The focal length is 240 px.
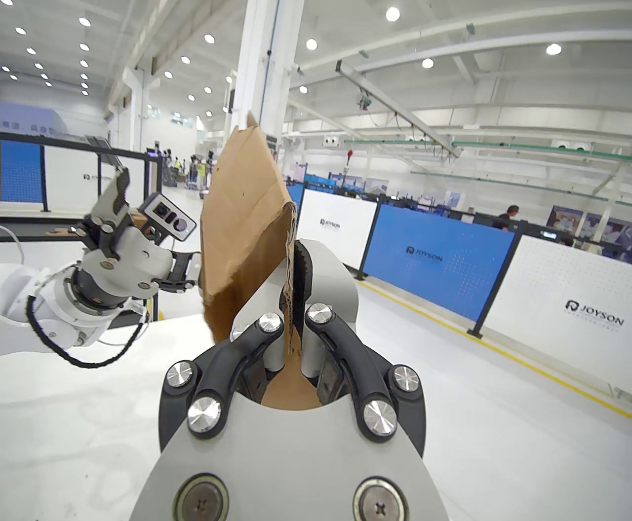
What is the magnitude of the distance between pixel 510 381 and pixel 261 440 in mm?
2356

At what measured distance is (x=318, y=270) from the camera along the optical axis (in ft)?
0.345

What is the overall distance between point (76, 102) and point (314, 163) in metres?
5.988

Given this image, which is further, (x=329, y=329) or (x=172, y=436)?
(x=329, y=329)

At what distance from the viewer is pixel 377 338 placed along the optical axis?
1847 millimetres

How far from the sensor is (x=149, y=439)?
336mm

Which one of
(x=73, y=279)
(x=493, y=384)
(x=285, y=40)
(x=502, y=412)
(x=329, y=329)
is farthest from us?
(x=285, y=40)

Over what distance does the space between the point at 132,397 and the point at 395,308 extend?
242.2 cm

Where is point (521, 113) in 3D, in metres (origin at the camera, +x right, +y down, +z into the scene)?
(3.955, -2.534, 3.691)

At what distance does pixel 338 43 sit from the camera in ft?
12.308

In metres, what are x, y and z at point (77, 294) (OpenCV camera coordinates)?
(-0.230, 0.039, 0.244)

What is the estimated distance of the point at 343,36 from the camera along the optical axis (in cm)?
358.0

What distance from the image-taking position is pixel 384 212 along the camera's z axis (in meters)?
2.908

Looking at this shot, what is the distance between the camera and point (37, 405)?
0.341 meters

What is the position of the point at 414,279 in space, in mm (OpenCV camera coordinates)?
(1369, 268, 2731)

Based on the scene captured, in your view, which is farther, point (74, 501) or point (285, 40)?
point (285, 40)

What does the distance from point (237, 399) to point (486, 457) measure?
5.377 ft

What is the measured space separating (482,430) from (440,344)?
789 millimetres

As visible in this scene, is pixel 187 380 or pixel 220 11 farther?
pixel 220 11

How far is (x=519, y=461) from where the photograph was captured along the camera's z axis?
3.334 feet

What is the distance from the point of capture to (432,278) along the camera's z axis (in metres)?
2.575

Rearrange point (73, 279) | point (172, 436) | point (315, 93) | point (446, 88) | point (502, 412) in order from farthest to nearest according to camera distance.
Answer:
1. point (315, 93)
2. point (446, 88)
3. point (502, 412)
4. point (73, 279)
5. point (172, 436)

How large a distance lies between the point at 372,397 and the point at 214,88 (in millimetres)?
6773
